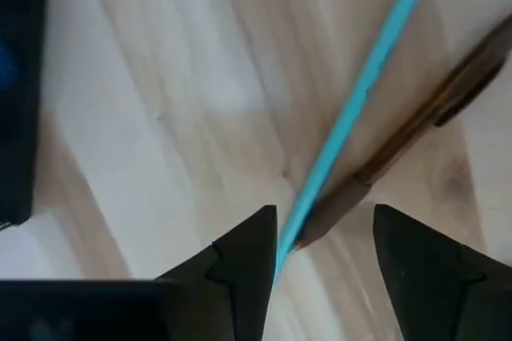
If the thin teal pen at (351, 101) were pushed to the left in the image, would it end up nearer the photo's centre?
yes
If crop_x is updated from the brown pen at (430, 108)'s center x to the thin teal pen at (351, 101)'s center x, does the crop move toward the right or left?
left
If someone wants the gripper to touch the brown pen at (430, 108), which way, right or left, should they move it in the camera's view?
right
